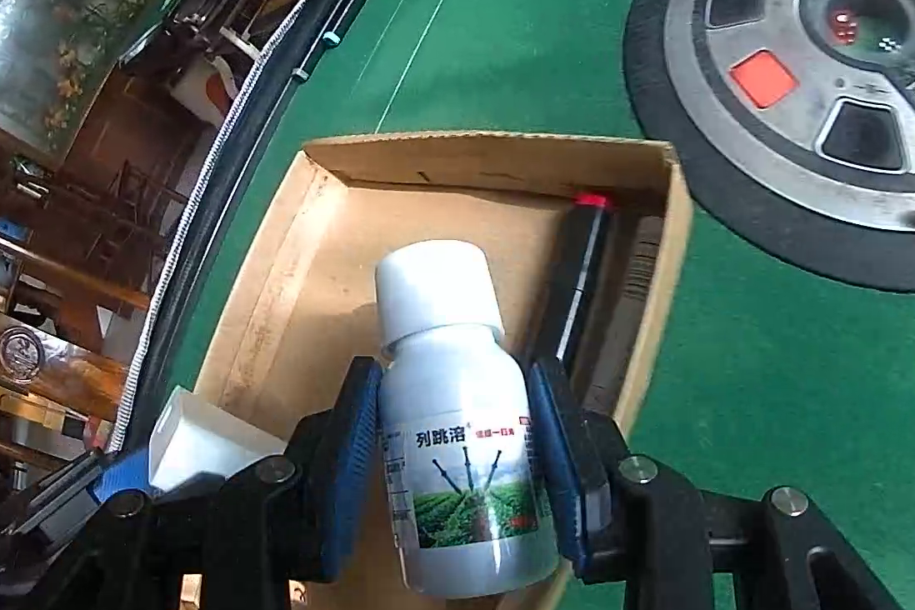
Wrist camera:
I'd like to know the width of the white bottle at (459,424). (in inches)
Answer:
~1.3in
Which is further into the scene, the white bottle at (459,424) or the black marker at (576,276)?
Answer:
the black marker
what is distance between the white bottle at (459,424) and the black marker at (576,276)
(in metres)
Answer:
~0.082m
